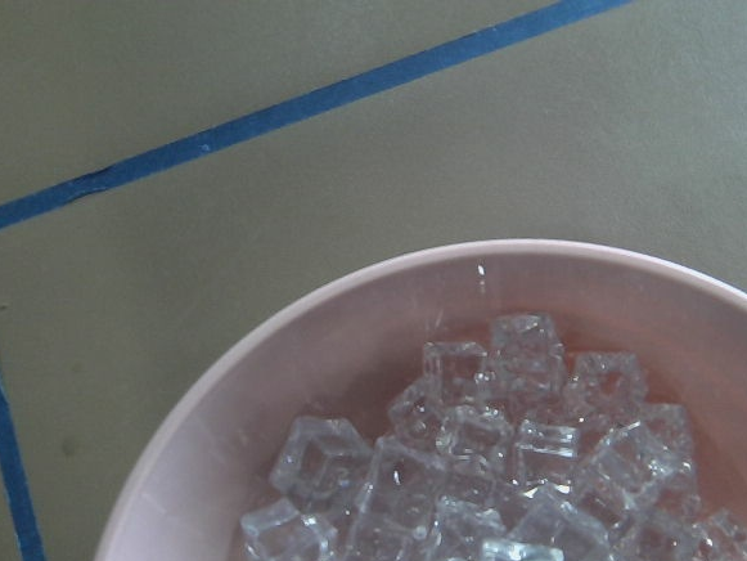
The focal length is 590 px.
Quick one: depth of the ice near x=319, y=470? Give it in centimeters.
19.3 cm
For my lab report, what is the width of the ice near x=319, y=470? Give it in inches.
1.1 in
